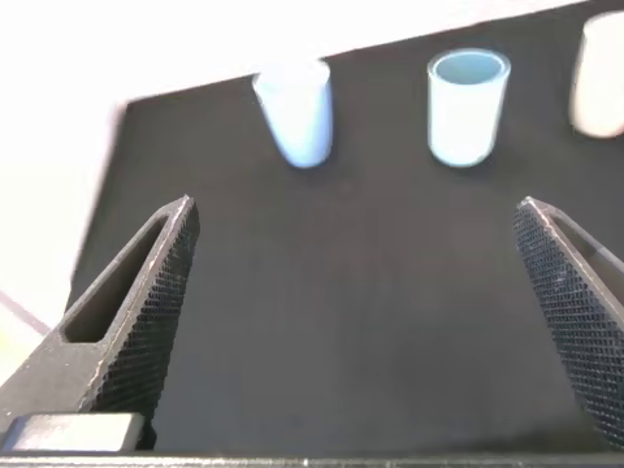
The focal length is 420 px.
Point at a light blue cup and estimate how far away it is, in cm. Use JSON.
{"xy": [297, 111], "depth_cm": 43.3}
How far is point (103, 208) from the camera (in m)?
0.515
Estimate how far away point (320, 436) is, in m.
0.292
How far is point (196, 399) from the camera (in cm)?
32.4
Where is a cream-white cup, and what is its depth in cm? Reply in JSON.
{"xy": [623, 72], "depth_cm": 38.3}
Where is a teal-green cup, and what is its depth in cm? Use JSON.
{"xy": [468, 107], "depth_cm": 39.2}
